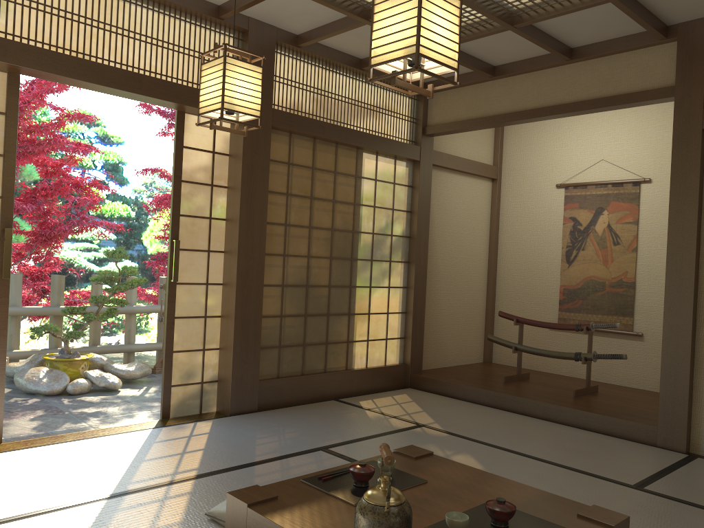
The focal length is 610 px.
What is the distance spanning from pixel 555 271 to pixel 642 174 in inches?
50.4

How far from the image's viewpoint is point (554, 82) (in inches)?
199

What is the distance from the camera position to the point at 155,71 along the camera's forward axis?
4170mm

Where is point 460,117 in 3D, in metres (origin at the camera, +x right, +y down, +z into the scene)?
(1.02, -1.38, 5.73)

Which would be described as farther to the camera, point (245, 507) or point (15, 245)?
point (15, 245)

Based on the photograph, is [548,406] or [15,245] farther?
[15,245]

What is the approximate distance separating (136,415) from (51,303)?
7.26ft

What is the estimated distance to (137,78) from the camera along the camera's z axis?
3998 mm

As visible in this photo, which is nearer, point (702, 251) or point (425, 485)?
point (425, 485)

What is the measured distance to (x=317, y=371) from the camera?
5273mm

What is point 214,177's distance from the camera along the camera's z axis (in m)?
4.64

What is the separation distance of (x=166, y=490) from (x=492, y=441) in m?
2.23

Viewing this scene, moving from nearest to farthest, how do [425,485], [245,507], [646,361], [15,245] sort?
[245,507], [425,485], [646,361], [15,245]

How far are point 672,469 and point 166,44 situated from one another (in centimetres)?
433

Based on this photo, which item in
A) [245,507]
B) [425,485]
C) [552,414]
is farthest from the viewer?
[552,414]

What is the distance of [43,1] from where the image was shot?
3.67 meters

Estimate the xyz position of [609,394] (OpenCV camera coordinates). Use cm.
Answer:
(229, 116, 541)

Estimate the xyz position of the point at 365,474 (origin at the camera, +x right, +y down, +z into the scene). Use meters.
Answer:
(0.05, 0.78, 2.26)

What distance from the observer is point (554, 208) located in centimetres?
648

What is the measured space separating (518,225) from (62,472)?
515 cm

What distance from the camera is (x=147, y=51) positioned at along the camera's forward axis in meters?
4.13

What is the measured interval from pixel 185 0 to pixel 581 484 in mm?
3994

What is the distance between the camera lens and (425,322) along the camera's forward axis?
6.24 metres
